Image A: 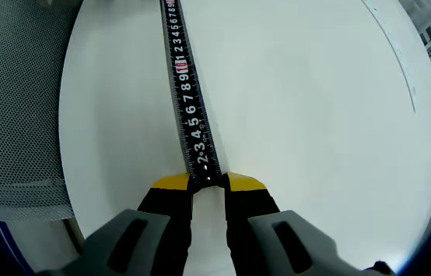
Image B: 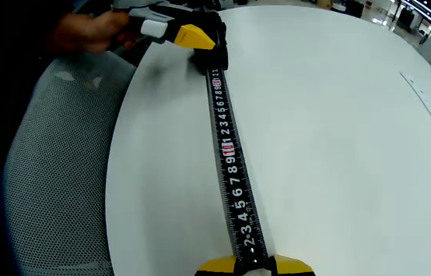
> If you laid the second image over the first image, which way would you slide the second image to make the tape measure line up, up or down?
up
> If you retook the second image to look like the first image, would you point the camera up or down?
down
